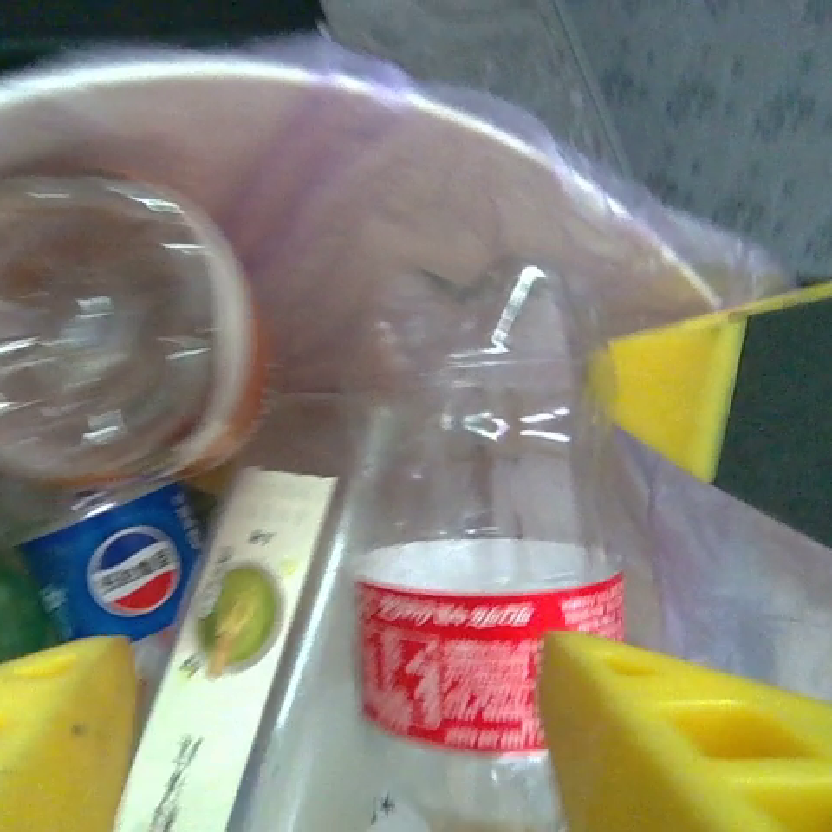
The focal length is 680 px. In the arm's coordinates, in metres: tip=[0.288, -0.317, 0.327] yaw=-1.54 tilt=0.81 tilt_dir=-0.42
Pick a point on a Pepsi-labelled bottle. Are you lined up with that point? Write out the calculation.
Pepsi-labelled bottle: at (127, 578)
Going straight down, the gripper lands at: (179, 637)
Offset right in the picture: about -0.011 m
Offset up in the picture: about 0.016 m
Picture right, in the arm's axes = (cos(yaw), sin(yaw)) = (cos(-1.54), sin(-1.54)) = (0.031, -1.000)
Picture up, in the arm's axes = (-sin(yaw), cos(yaw)) = (1.000, 0.031)
Move = offset right * picture right + offset up * picture up = -0.011 * (0.031, -1.000) + 0.016 * (1.000, 0.031) = (0.016, 0.011) m
Goal = tip + move = (0.288, -0.317) + (0.016, 0.011) = (0.304, -0.306) m
Distance to move = sqrt(0.016^2 + 0.011^2) = 0.019 m
Lined up (within 0.02 m)? 0.019 < 0.02, so yes
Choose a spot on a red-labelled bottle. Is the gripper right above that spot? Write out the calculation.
Red-labelled bottle: at (489, 657)
Going straight down, the gripper lands at: (179, 637)
Offset right in the picture: about 0.046 m
Offset up in the picture: about -0.001 m
Picture right, in the arm's axes = (cos(yaw), sin(yaw)) = (cos(-1.54), sin(-1.54)) = (0.031, -1.000)
Picture up, in the arm's axes = (-sin(yaw), cos(yaw)) = (1.000, 0.031)
Move = offset right * picture right + offset up * picture up = 0.046 * (0.031, -1.000) + (-0.001) * (1.000, 0.031) = (0.000, -0.046) m
Goal = tip + move = (0.288, -0.317) + (0.000, -0.046) = (0.288, -0.363) m
Distance to move = sqrt(0.000^2 + (-0.046)^2) = 0.046 m
Lined up (within 0.02 m)? 0.046 >= 0.02, so no
